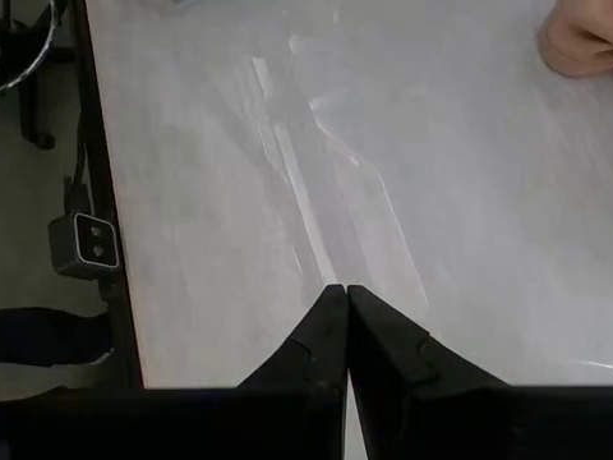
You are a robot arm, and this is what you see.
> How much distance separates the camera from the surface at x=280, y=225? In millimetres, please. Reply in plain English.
343 millimetres, roughly.
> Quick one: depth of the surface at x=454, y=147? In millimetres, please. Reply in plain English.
Around 328 millimetres.
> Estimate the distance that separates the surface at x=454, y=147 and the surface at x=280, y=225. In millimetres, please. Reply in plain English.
Somewhere around 152 millimetres.
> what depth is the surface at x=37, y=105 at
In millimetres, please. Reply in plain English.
Its depth is about 1557 millimetres.
